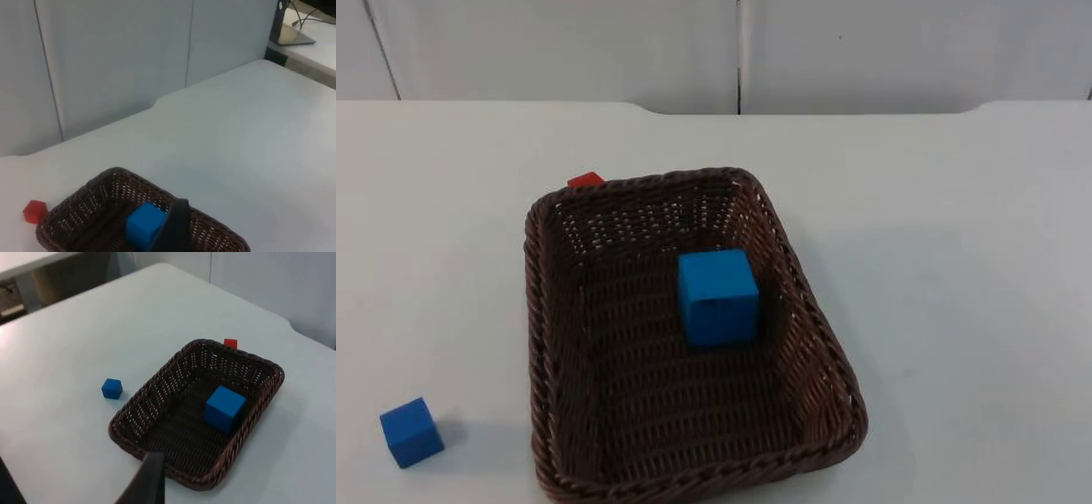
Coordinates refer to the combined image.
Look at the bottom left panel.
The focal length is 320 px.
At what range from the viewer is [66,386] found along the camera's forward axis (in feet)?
2.14

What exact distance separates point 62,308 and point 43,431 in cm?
43.0

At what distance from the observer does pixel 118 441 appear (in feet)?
1.54

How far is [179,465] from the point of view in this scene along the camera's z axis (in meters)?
0.50

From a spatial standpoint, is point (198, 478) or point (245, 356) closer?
point (198, 478)

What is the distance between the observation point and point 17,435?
568mm

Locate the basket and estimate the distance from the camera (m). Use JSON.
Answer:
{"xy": [157, 383], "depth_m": 0.553}

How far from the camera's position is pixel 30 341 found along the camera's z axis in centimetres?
77.2

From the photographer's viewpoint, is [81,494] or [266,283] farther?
[266,283]

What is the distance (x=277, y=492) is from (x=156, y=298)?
61.7cm

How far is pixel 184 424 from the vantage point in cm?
55.6

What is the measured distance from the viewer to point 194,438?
1.752 ft

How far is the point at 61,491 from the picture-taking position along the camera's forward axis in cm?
48.7

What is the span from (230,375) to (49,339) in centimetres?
44.2

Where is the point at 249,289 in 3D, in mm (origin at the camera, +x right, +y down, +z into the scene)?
(212, -252, 833)

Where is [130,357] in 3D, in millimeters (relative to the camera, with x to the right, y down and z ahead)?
(-82, -66, 711)

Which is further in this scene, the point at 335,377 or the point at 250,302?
the point at 250,302

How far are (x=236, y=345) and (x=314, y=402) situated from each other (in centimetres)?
19.0

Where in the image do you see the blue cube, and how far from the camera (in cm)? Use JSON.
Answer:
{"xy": [224, 408], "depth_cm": 50.8}
